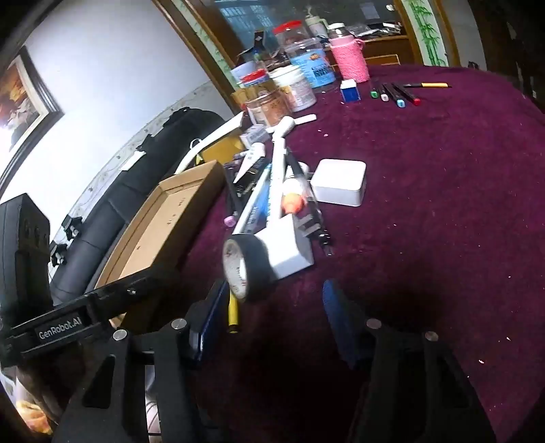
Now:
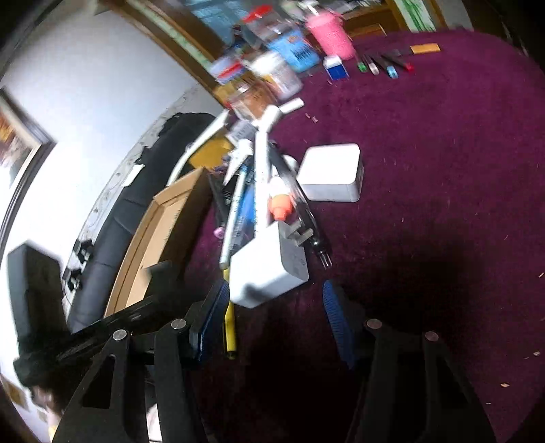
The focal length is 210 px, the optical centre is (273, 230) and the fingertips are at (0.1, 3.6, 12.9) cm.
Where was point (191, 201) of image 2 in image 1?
[202, 190]
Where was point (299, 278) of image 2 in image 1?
[307, 261]
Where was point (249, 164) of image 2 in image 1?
[261, 164]
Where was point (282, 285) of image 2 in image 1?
[290, 267]
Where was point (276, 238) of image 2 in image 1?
[291, 226]
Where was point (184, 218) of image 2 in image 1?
[193, 205]
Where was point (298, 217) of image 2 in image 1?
[308, 213]
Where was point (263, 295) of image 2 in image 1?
[271, 275]
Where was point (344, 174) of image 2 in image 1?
[351, 183]
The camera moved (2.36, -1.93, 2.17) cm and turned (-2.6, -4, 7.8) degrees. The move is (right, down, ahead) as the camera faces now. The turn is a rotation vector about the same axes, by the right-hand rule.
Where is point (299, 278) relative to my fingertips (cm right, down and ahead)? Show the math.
Match in image 1: (307, 261)
Lens distortion: small
With the camera's turn undone = (307, 261) rotated by (2.6, 4, -7.8) degrees = (325, 246)
Shift in y = 246 − 278 = -32 px
Pixels from centre = 246 − 230 = 16 px
Depth = (focal length × move down − pixels from centre × move ahead) ÷ shift = (210 × (-1.93) − 16 × 2.17) ÷ (-32) = (-405.3 − 34.72) ÷ (-32) = -440.02 ÷ (-32) = 13.8 cm
Right of the camera ≈ 1.8 cm
Down from the camera ≈ 3.3 cm
Offset = (right, down, depth) − fingertips = (1.8, 3.3, 13.8) − (0.1, 3.6, 12.9) = (1.7, -0.3, 0.9) cm
Would closing now pinch that exact spot? maybe
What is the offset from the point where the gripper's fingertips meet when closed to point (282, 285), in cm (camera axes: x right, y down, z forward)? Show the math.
Match in image 1: (290, 267)
Lens distortion: small
With the camera's turn undone = (290, 267) rotated by (2.6, 4, -7.8) degrees = (309, 254)
Shift in y = 254 − 285 = -31 px
Pixels from centre = 254 − 230 = 24 px
Depth = (focal length × move down − pixels from centre × move ahead) ÷ shift = (210 × (-1.93) − 24 × 2.17) ÷ (-31) = (-405.3 − 52.08) ÷ (-31) = -457.38 ÷ (-31) = 14.8 cm
Right of the camera ≈ 0.6 cm
Down from the camera ≈ 4.0 cm
Offset = (right, down, depth) − fingertips = (0.6, 4.0, 14.8) − (0.1, 3.6, 12.9) = (0.5, 0.4, 1.9) cm
Would closing now pinch that exact spot? no
